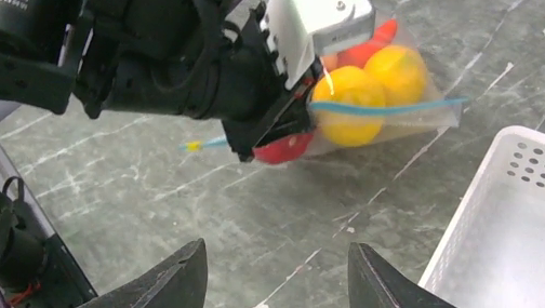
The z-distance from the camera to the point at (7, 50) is 250 mm.
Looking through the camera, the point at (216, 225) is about 546 mm away.
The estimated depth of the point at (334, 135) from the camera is 455 mm.
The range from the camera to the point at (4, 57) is 249 mm.
